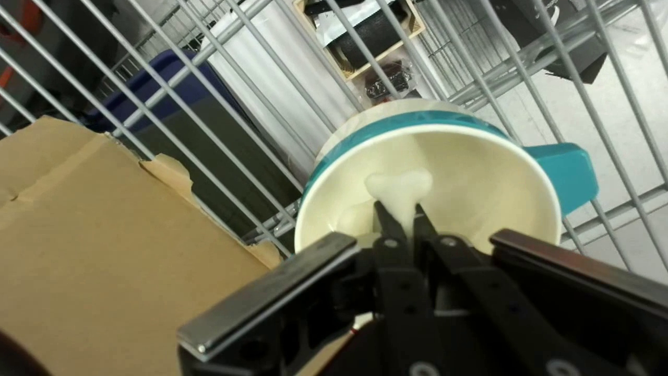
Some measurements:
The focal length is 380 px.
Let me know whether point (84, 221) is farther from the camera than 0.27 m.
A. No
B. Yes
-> A
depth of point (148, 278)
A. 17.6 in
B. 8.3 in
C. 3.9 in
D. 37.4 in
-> B
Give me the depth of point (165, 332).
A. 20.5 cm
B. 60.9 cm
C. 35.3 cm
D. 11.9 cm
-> A
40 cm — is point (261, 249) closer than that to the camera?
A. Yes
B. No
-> A
